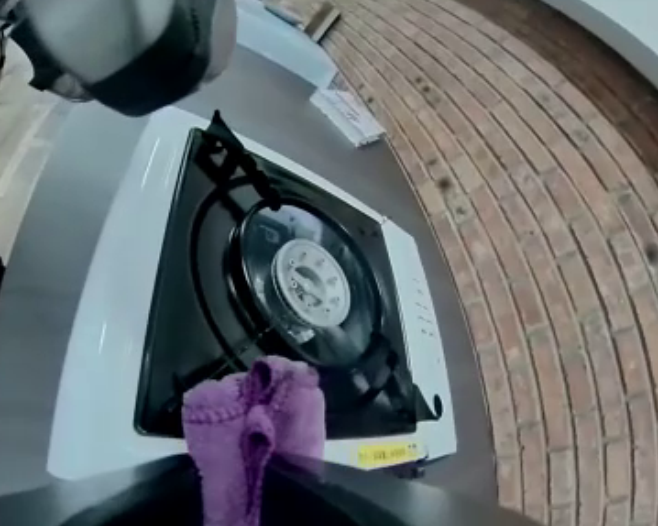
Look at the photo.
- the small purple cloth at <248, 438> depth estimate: 82 millimeters
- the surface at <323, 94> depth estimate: 691 millimeters
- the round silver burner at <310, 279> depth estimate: 206 millimeters
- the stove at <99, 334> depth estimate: 85 millimeters
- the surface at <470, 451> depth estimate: 452 millimeters
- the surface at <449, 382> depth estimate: 486 millimeters
